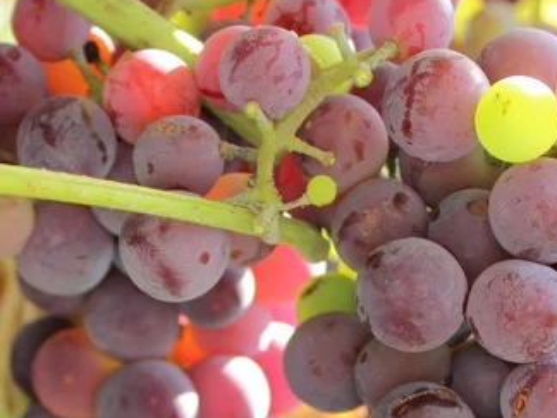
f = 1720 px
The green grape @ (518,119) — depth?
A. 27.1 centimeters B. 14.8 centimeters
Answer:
A. 27.1 centimeters
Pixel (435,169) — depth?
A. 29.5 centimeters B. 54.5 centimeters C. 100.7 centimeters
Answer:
A. 29.5 centimeters
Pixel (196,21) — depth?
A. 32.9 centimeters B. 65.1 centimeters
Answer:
A. 32.9 centimeters
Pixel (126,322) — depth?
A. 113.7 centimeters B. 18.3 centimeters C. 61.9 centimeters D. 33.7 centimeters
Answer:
D. 33.7 centimeters
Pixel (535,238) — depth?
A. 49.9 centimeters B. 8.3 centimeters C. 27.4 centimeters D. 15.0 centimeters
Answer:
C. 27.4 centimeters
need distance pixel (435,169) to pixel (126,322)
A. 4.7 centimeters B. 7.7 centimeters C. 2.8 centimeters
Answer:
B. 7.7 centimeters
